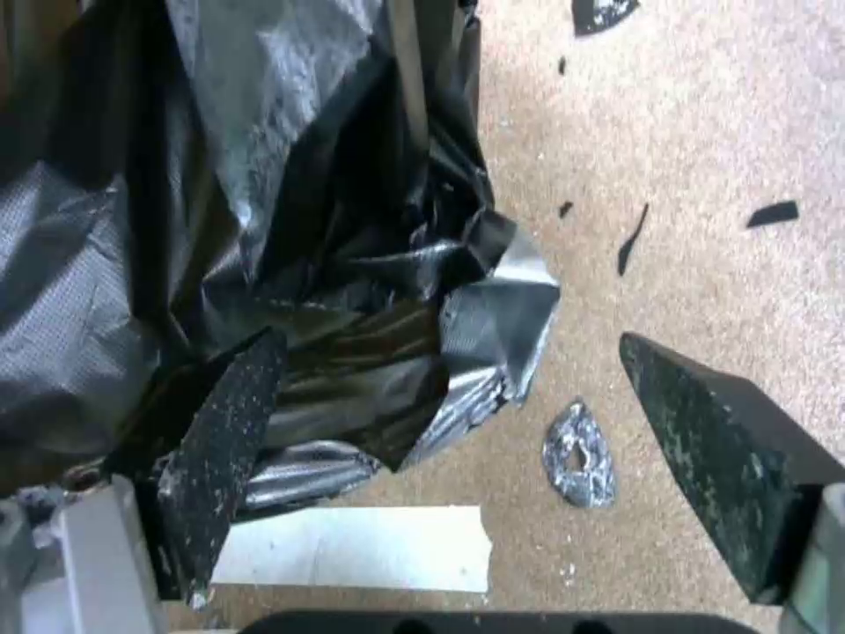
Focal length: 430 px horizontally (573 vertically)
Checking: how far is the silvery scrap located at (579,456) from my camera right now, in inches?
14.7 inches
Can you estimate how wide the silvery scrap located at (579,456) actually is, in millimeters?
55 millimeters
